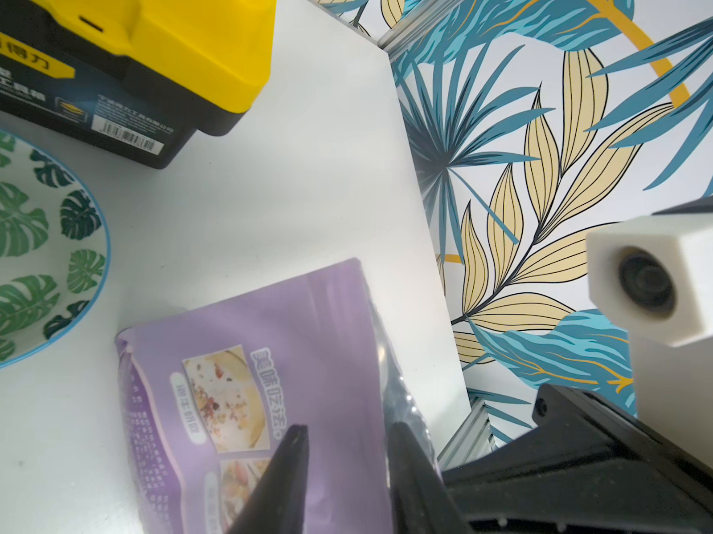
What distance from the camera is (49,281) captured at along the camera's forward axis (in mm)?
186

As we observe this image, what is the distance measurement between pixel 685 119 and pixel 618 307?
0.506m

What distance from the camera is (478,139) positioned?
57.9 cm

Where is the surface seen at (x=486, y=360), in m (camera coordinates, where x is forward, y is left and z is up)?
(0.631, -0.269, -0.181)

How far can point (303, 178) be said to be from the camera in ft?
1.270

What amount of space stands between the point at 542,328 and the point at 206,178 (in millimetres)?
584

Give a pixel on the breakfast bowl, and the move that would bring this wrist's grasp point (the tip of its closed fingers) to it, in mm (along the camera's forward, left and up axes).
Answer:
(12, 232), offset (85, 214, 71)

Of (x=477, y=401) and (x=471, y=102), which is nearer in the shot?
(x=471, y=102)

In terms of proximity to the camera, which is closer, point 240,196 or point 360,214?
point 240,196

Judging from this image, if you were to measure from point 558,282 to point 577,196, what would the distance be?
0.449 ft

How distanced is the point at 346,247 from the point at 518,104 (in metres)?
0.395

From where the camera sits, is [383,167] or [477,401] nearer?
[383,167]

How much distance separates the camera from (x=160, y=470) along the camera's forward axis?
0.595 feet

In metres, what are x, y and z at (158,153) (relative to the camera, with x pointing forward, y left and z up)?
(0.232, 0.158, 0.085)

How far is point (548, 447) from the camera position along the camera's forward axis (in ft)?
0.357

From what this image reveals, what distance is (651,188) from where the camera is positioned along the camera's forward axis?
1.445 feet

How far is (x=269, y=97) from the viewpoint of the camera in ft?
1.217

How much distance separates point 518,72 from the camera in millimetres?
522
